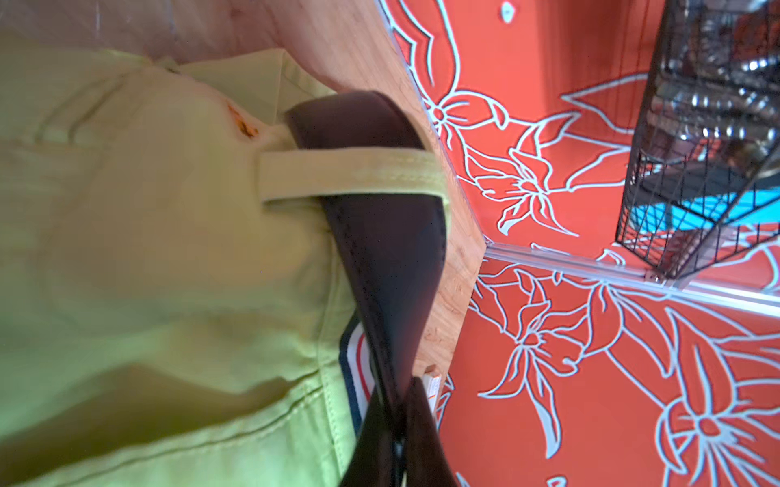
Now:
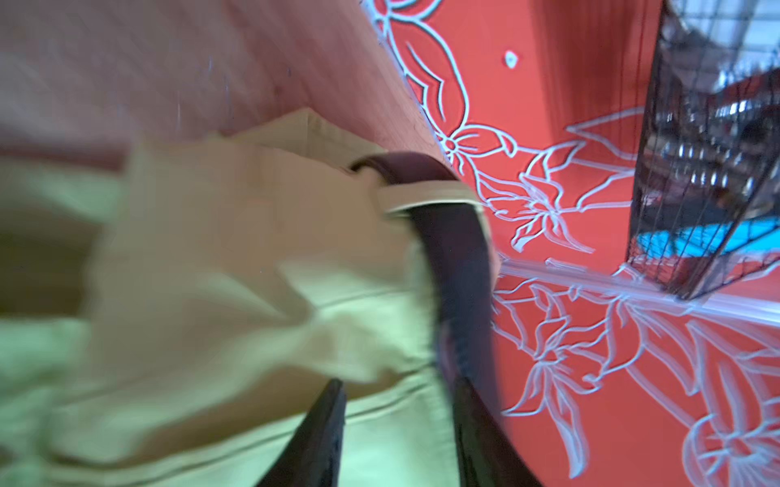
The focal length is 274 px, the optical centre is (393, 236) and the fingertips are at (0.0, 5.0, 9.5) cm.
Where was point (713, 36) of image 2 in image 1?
out of view
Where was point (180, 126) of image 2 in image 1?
[99, 34]
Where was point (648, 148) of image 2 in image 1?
[658, 98]
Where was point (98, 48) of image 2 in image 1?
out of view
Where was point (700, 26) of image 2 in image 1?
out of view
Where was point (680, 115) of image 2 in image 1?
[698, 56]
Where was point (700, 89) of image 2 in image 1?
[732, 8]
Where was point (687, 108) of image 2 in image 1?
[708, 45]
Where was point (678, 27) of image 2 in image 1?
out of view
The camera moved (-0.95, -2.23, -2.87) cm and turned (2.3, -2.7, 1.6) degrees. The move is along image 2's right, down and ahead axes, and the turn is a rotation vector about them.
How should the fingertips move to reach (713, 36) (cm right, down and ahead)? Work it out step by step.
Match in image 1: out of view, so can't triangulate
Depth by eye ≈ 14.1 cm
Right of the camera ≈ 16.6 cm
Down from the camera ≈ -9.7 cm
From the fingertips = (right, down, depth) - fingertips = (16.6, -9.7, 14.1) - (0.0, 5.0, 9.5) = (16.6, -14.7, 4.6) cm
If I closed now, would that point be between the fingertips? no
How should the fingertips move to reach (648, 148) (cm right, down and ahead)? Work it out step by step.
Match in image 1: (658, 98)
Lens distortion: small
With the camera's turn undone = (658, 98) rotated by (-2.3, 2.7, -1.6) degrees = (674, 98)
Shift in y = 98 - 148 = -50 px
Pixels from centre = 98 - 236 = -138 px
Depth = (focal length × move down - pixels from centre × move ahead) / shift = (274 × (-2.23) - (-138) × (-2.87)) / (-50) = (-611.02 - 396.06) / (-50) = -1007.08 / (-50) = 20.1 cm
Right of the camera ≈ 18.8 cm
Down from the camera ≈ -6.1 cm
From the fingertips = (right, down, depth) - fingertips = (18.8, -6.1, 20.1) - (0.0, 5.0, 9.5) = (18.8, -11.1, 10.6) cm
If I closed now, would that point be between the fingertips? no
